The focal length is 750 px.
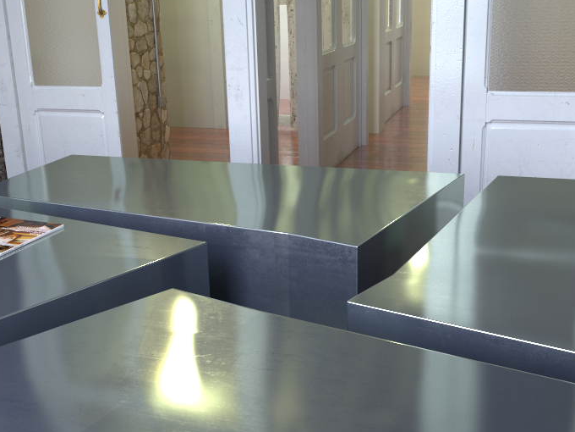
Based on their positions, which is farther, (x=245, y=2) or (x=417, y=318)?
(x=245, y=2)

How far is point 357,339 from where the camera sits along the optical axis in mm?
1038

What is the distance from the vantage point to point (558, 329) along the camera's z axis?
3.46 feet

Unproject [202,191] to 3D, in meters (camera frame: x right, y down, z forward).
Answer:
(-0.20, -0.06, 1.79)

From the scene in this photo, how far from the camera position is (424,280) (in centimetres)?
123

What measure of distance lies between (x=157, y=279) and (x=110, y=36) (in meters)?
2.00

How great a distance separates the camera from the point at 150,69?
4.73 meters

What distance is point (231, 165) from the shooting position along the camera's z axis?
204 cm

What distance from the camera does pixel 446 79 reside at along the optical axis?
2.70m

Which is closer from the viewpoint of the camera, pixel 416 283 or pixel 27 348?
pixel 27 348

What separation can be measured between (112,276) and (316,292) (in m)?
0.41

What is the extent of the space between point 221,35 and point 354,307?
16.6 ft

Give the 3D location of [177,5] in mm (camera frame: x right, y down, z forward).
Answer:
(-888, -1692, 5972)

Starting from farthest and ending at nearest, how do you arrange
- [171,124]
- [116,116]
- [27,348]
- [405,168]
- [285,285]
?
[171,124] → [405,168] → [116,116] → [285,285] → [27,348]

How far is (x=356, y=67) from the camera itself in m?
5.10

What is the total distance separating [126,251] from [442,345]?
0.62m

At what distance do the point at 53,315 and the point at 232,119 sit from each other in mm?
1900

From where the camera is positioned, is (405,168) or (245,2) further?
(405,168)

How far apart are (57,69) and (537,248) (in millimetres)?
2475

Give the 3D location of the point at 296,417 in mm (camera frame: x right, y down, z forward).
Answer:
(10, 228, 856)

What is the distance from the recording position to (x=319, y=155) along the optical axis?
4228mm

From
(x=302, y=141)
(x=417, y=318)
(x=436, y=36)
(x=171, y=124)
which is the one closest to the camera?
(x=417, y=318)

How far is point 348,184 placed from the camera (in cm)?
182
